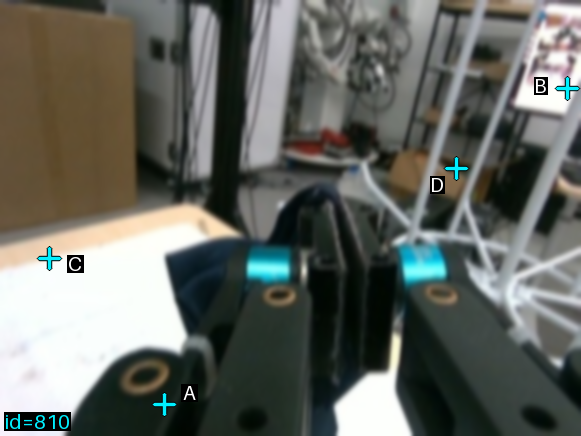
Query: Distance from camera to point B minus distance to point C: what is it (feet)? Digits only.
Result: 2.7
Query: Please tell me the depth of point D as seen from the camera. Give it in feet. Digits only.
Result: 8.5
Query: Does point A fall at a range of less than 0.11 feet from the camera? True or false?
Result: False.
